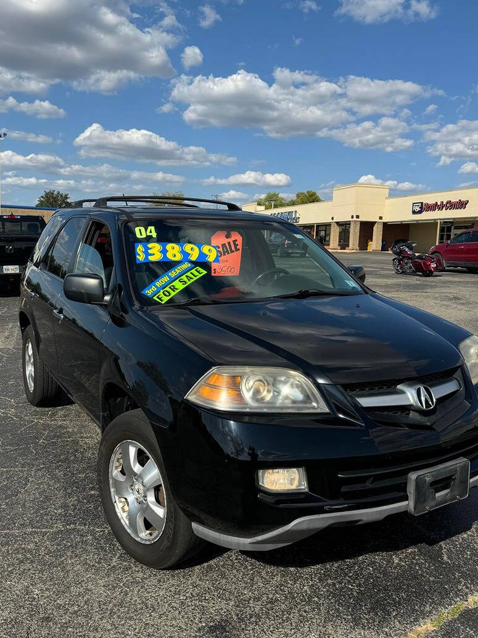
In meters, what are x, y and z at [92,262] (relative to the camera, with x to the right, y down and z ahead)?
(-1.01, -0.39, 3.80)

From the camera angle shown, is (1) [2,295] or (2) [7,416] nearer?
(2) [7,416]

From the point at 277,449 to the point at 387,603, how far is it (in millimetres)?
937

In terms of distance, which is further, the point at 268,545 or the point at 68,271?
the point at 68,271

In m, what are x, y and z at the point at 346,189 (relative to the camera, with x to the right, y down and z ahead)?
(10.90, -13.05, 55.25)

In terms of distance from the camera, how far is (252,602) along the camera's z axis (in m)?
2.45

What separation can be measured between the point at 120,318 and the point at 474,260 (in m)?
20.5

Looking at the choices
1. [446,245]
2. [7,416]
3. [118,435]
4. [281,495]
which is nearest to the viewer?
[281,495]

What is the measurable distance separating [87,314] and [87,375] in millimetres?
369

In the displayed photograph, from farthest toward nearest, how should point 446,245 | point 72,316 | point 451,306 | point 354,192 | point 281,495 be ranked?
1. point 354,192
2. point 446,245
3. point 451,306
4. point 72,316
5. point 281,495

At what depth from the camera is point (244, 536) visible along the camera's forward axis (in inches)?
86.6

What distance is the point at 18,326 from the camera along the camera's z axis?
366 inches

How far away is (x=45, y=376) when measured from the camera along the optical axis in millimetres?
4714

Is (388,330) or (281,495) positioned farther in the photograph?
(388,330)

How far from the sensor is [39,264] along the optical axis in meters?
5.00

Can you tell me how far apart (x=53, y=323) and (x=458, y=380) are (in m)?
2.86

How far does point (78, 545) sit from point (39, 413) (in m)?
2.24

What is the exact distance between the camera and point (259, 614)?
7.80 ft

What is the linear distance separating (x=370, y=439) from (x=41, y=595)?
1603mm

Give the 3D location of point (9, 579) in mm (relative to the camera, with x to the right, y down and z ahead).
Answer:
(-1058, 1198, 2605)

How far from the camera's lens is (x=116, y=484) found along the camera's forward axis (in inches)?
111

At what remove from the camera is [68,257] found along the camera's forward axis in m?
4.27

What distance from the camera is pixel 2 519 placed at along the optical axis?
3.13 m
